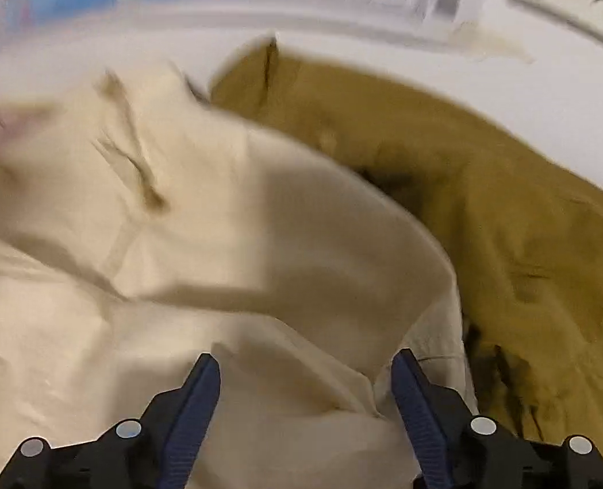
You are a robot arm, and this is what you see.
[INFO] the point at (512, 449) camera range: 59 millimetres
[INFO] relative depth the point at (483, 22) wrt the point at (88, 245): -53 millimetres
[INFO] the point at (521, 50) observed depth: 155 millimetres
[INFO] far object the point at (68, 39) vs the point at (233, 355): the point at (68, 39)
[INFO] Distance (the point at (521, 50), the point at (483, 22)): 28 millimetres
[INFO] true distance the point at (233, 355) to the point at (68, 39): 373 millimetres
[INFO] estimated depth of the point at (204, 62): 263 millimetres
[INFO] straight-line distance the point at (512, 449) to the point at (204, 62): 314 millimetres
